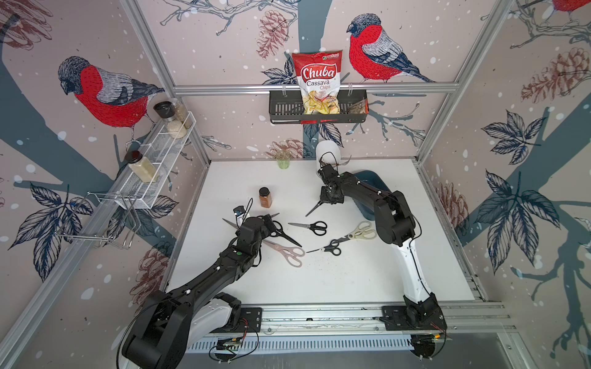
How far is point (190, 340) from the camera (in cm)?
49.1
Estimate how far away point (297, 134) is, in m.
1.178
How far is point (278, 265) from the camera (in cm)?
87.3
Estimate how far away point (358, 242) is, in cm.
92.4
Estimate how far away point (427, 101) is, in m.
1.038
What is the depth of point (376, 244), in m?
0.925
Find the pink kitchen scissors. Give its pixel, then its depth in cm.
(291, 254), 89.4 cm
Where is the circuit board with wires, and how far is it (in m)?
(247, 343), 0.711 m
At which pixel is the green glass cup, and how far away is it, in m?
(283, 161), 1.129 m
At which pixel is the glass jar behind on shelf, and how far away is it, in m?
(187, 120), 0.882 m
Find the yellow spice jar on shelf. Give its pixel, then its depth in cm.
(143, 168), 67.7 cm
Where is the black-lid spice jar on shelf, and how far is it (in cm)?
(175, 129), 84.1 cm
